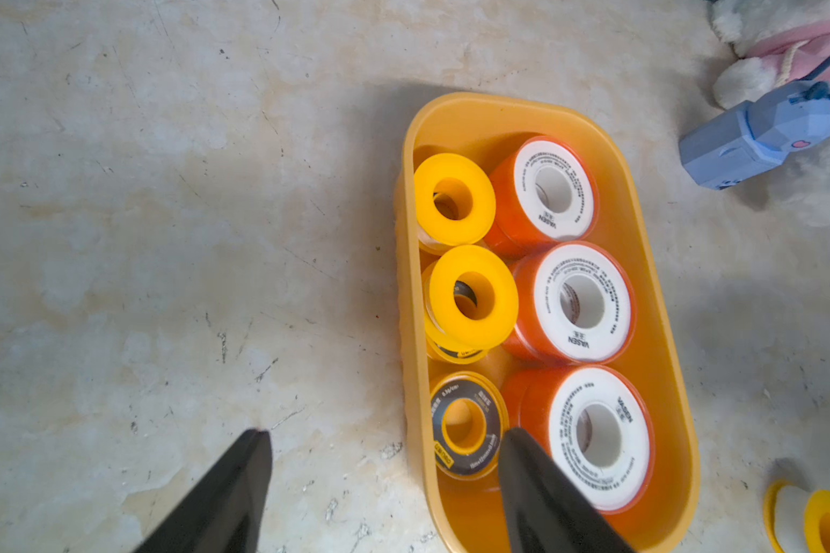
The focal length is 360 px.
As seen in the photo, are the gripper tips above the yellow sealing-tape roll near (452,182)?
No.
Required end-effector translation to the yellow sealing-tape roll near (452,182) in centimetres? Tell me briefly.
Go 3.9 cm right, 1.4 cm up and 16.1 cm forward.
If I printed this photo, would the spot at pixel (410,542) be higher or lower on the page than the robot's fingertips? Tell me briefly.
In the photo, the spot at pixel (410,542) appears lower than the robot's fingertips.
